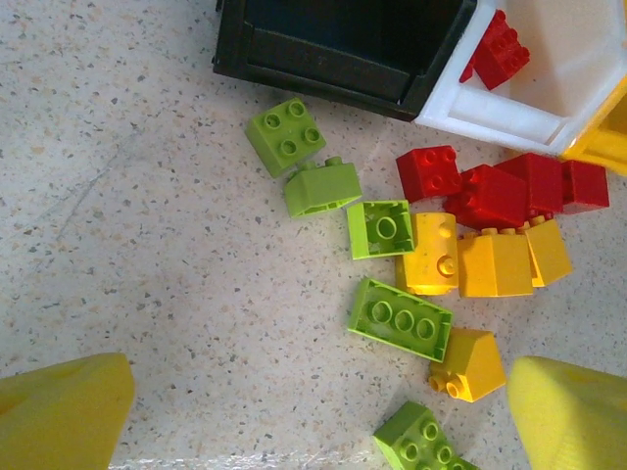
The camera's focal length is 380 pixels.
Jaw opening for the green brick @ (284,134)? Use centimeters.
3.6 centimeters
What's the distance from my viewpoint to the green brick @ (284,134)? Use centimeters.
20.5 centimeters
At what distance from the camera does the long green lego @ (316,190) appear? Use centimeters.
19.5 centimeters
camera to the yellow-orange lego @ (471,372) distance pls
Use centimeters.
21.4 centimeters
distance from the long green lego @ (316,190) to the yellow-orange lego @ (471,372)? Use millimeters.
134 millimeters
